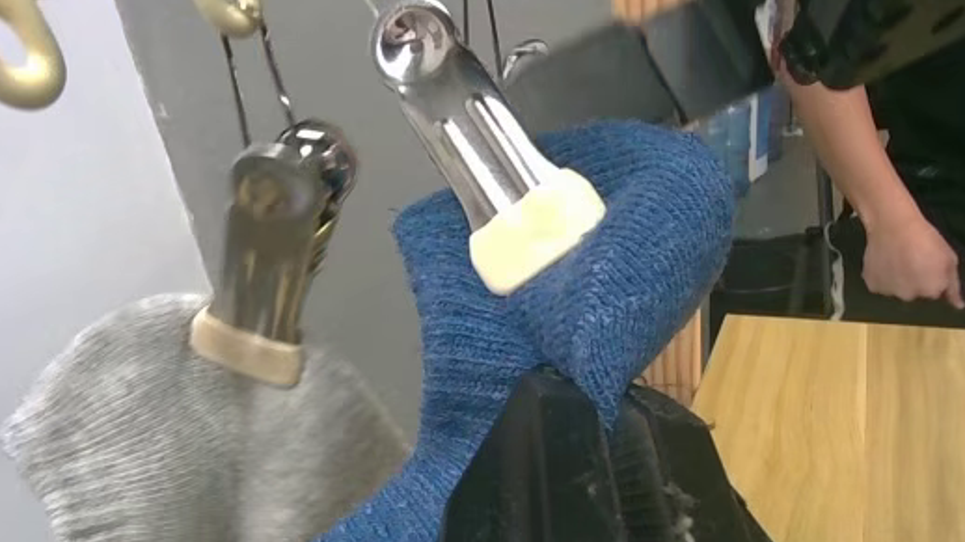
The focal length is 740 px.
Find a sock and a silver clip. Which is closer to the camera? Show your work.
Sock: at (593, 317), depth ≈ 8.7 cm
Silver clip: at (466, 125), depth ≈ 11.1 cm
Compare the depths: 8.7 < 11.1
Answer: sock
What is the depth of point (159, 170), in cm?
78.4
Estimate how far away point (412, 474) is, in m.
0.105
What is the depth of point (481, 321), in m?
0.100
